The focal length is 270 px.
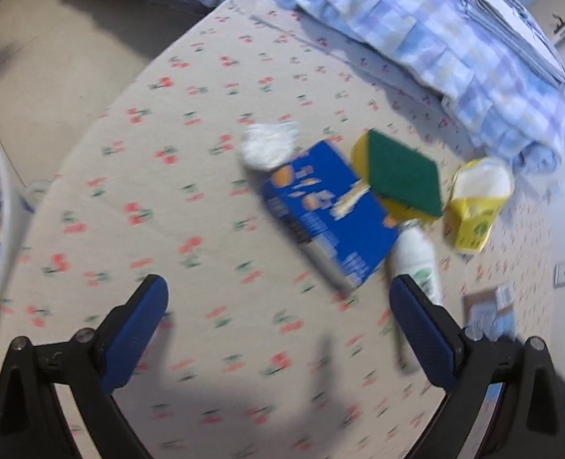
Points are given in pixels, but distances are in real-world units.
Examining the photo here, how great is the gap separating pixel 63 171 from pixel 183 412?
172mm

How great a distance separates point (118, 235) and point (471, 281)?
0.327m

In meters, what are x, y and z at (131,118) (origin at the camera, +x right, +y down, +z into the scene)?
(-0.110, -0.078, 0.162)

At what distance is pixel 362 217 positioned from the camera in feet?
0.576

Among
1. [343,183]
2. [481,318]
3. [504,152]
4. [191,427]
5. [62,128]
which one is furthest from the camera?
[62,128]

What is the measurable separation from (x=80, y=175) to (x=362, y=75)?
0.297 metres

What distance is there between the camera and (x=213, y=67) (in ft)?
0.646

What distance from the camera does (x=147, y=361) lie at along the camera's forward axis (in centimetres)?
12.9

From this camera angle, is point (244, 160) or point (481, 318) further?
point (481, 318)

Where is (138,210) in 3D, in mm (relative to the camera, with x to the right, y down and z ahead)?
(-89, -10, 150)

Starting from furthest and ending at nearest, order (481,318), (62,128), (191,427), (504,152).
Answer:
(62,128)
(504,152)
(481,318)
(191,427)

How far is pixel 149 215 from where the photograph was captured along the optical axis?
0.499ft

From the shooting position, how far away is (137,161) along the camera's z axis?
0.514 feet

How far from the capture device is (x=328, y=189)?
0.565 feet

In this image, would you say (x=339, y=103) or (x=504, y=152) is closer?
(x=339, y=103)

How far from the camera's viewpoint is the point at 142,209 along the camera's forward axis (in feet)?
0.496

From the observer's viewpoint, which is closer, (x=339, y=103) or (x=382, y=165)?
(x=382, y=165)

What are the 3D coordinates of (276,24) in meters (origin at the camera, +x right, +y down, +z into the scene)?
(-0.006, -0.225, 0.236)

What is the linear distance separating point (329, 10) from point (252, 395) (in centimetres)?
36.4

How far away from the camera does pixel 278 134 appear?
0.175m

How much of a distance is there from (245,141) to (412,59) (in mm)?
207

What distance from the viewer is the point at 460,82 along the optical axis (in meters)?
0.212

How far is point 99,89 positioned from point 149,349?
1.991 ft
